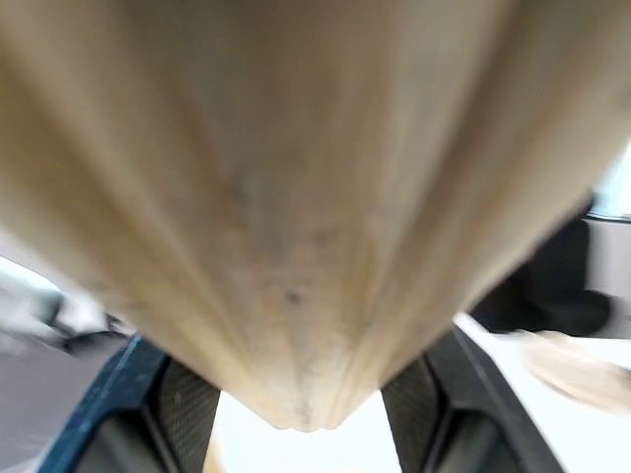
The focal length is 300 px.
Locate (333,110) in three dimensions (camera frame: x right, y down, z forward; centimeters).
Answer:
(0.3, -1.7, 3.7)

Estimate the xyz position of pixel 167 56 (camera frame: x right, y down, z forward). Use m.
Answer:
(-0.015, -0.022, 0.033)

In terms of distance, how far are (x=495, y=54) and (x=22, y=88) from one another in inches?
2.11

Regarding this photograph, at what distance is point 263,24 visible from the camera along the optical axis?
0.110 feet

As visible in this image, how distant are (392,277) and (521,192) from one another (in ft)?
0.071

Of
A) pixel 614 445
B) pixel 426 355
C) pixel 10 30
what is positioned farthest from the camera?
pixel 614 445

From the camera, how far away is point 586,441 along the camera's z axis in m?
0.450

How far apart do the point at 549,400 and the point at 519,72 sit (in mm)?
705

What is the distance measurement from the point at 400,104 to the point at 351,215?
0.050 feet

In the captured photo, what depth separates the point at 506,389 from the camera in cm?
5.5

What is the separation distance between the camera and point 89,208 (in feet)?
0.126

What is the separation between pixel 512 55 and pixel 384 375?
0.062 m

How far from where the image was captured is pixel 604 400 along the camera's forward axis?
0.526 metres

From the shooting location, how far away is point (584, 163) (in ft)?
0.125

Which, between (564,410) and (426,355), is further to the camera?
(564,410)

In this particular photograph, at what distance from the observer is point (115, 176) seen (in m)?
0.038

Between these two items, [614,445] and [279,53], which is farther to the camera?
[614,445]

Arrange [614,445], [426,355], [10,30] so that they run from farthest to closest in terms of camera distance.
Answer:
[614,445], [426,355], [10,30]

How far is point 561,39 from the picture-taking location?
0.109 feet

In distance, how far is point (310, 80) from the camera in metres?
0.035

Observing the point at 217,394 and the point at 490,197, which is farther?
the point at 217,394

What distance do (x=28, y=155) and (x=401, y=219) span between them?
0.048 meters

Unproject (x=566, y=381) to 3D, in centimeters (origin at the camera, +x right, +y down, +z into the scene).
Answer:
(48.5, 24.0, 55.7)
